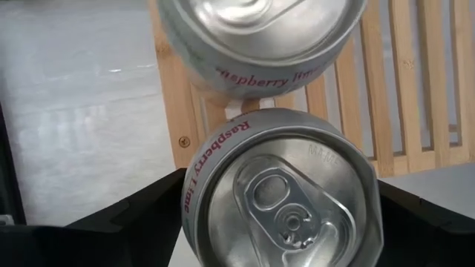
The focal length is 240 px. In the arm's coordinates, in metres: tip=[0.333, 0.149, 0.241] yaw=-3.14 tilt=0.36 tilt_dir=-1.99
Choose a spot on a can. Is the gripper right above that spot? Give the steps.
Can: at (280, 208)
Going straight down, the gripper lands at: (261, 177)
Offset right in the image ≈ -0.004 m
Offset up in the image ≈ -0.001 m
Image right, in the arm's axes = (cos(yaw), sin(yaw)) = (cos(-3.14), sin(-3.14)) = (-1.000, -0.002)
Image up, in the arm's axes = (-sin(yaw), cos(yaw)) = (0.002, -1.000)
Move = offset right × image right + offset up × image up = -0.004 × (-1.000, -0.002) + (-0.001) × (0.002, -1.000) = (0.004, 0.001) m
Goal = tip + move = (0.333, 0.149) + (0.004, 0.001) = (0.337, 0.150) m
Distance to move = √(0.004² + 0.001²) = 0.004 m
Lined up (within 0.02 m)? 0.004 < 0.02, so yes
